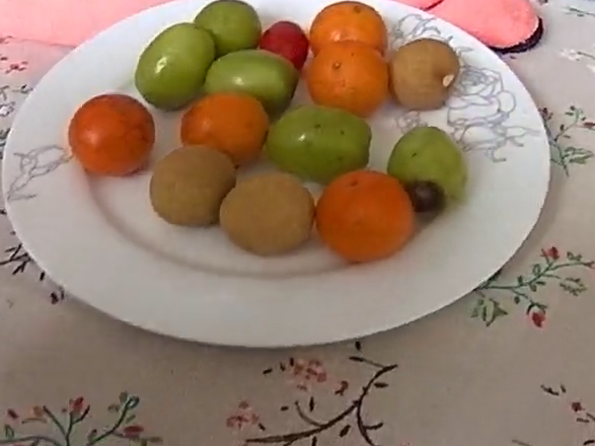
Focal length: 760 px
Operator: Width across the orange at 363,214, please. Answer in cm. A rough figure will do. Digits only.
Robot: 3
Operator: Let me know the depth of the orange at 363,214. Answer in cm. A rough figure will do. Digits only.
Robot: 23
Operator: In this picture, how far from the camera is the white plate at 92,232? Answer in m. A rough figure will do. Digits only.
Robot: 0.24
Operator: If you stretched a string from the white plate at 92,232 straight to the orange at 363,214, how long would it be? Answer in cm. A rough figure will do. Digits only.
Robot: 9
